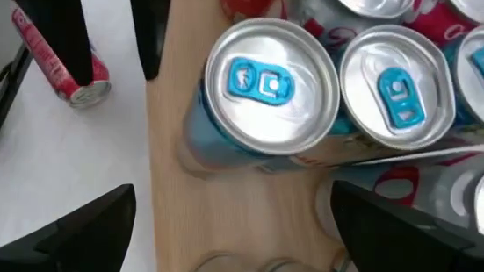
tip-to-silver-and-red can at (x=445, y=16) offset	4.4 inches to the right, 2.8 inches up, 2.5 inches forward
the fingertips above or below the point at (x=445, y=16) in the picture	below
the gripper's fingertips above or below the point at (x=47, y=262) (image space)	above
